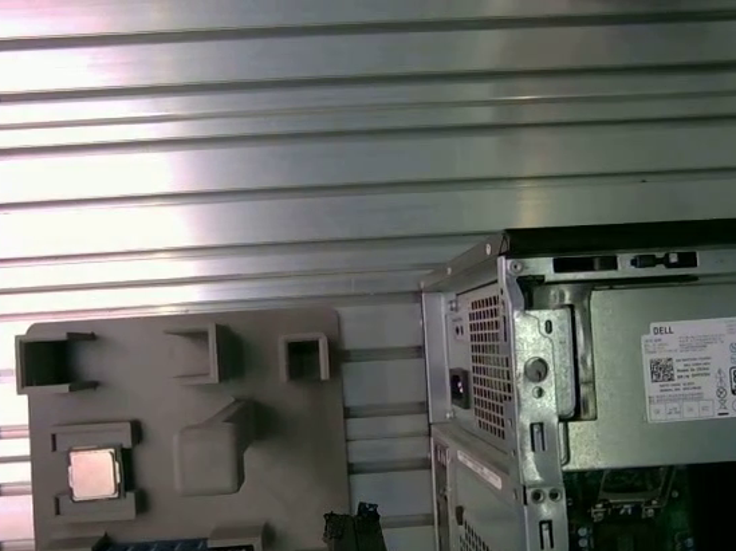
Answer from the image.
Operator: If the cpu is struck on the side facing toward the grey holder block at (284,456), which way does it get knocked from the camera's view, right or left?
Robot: Left
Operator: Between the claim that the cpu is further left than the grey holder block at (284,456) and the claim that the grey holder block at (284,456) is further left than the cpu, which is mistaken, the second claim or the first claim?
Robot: The second claim
